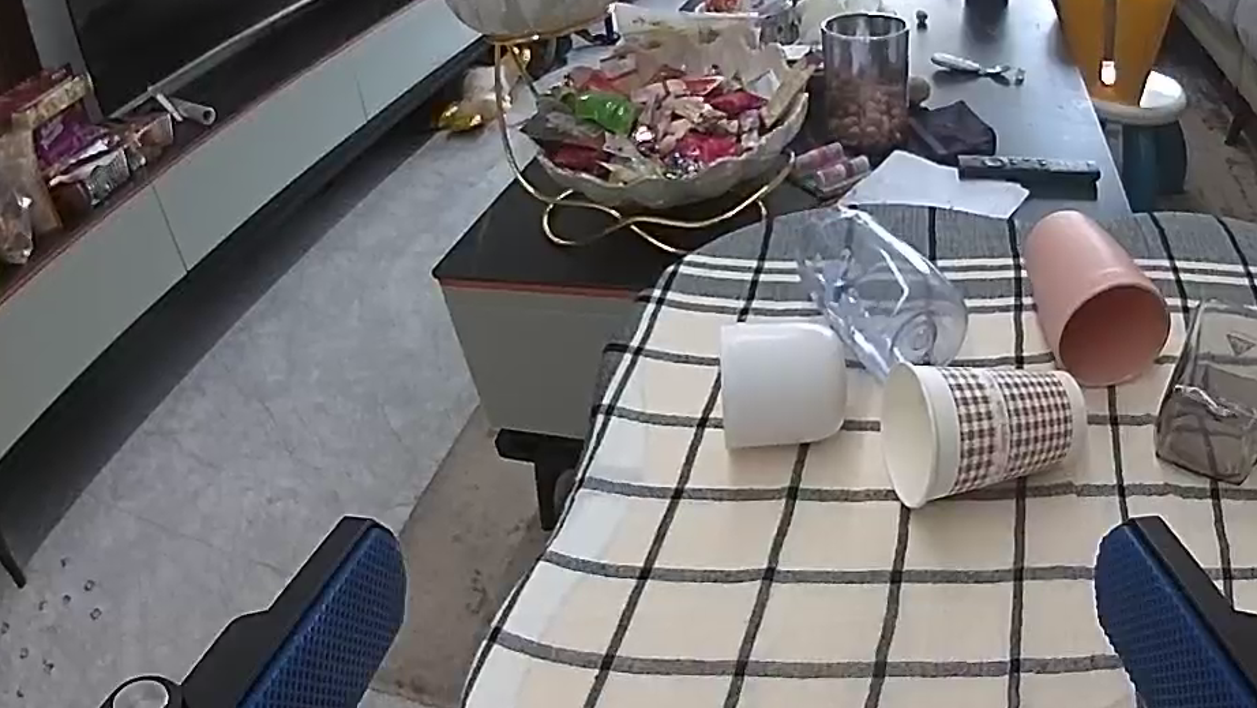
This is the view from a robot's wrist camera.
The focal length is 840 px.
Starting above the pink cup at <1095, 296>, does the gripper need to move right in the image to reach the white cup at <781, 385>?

no

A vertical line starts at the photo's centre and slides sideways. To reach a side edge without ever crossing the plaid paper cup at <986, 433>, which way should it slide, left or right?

left

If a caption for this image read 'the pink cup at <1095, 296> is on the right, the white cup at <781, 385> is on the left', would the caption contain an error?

no

